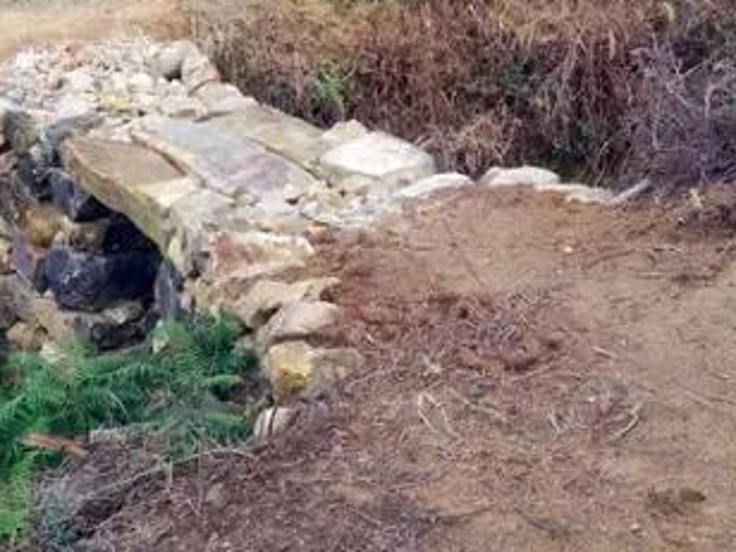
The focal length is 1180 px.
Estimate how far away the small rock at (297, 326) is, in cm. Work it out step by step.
Opposite edges: (257, 330), (340, 315)
Real size ≈ 27.9 cm
Size in the image = sqrt((340 - 257)^2 + (330 - 315)^2) = 84 px
Distance = focal length * real size / size in the image = 1180 * 27.9 / 84 = 391.9 cm
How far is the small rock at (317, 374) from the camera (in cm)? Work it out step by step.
Opposite edges: (262, 376), (361, 357)
Real size ≈ 31.4 cm
Size in the image = sqrt((361 - 262)^2 + (376 - 357)^2) = 101 px
Distance = focal length * real size / size in the image = 1180 * 31.4 / 101 = 366.9 cm
